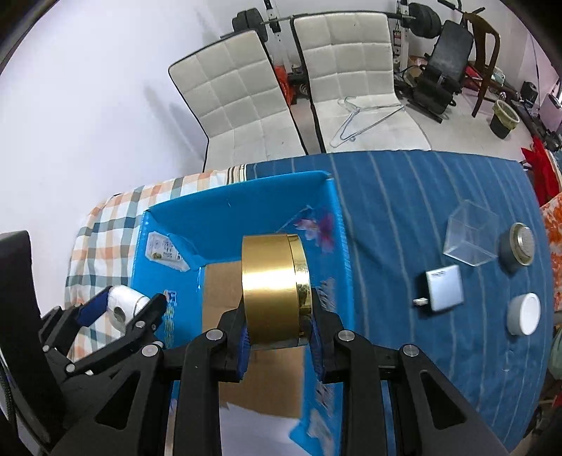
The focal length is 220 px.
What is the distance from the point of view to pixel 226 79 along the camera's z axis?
0.68 m

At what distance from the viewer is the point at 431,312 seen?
225 millimetres

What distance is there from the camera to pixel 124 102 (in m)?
0.55

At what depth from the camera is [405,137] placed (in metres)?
0.64

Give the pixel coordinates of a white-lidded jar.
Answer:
(523, 313)

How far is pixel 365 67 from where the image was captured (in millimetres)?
631

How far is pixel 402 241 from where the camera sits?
0.873ft

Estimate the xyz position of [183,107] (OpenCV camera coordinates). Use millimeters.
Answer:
(-500, -691, 919)

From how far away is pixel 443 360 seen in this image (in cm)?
19.6

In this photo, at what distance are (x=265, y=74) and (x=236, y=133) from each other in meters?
0.30

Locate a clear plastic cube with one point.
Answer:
(471, 233)

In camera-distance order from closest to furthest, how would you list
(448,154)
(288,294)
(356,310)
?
(288,294) → (356,310) → (448,154)

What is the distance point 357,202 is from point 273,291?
0.816 ft

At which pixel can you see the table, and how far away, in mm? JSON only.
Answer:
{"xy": [404, 196], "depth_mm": 283}

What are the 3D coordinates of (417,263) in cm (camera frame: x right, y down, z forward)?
(19.0, 3.5, 25.1)

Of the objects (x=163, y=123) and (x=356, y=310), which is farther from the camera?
(x=163, y=123)

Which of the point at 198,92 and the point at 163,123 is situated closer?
the point at 198,92

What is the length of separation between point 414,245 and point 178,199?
31.9cm

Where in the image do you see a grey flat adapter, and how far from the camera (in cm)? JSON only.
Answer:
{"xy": [444, 288], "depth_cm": 20.9}

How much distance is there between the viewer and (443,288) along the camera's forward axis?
209 millimetres

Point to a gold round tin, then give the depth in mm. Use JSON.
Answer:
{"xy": [274, 288], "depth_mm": 94}

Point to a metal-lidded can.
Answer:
(522, 245)

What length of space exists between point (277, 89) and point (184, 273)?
0.81 metres
